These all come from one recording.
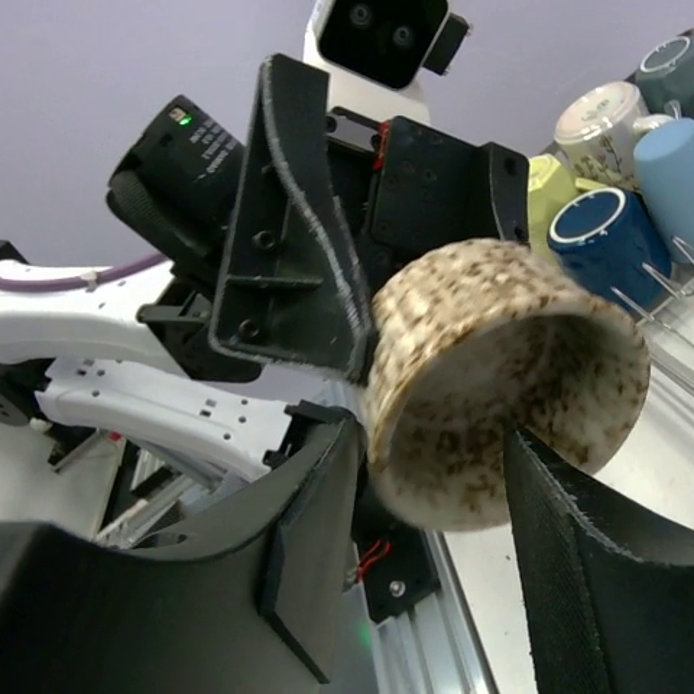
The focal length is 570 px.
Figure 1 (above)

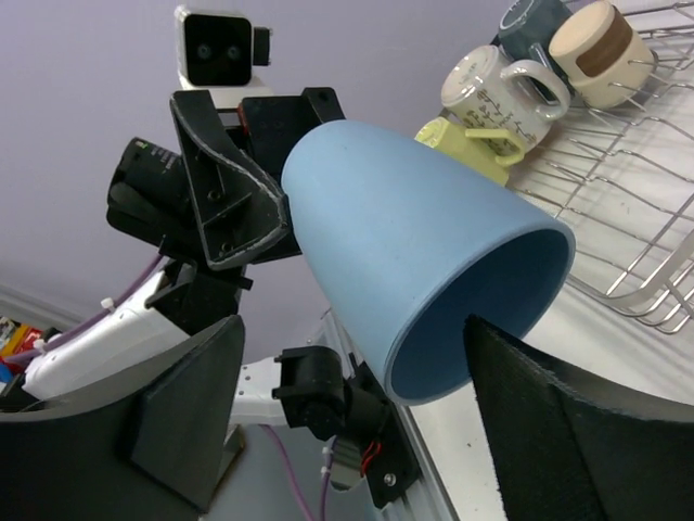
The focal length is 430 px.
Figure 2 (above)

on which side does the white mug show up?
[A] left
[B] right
[B]
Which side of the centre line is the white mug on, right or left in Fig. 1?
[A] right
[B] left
[A]
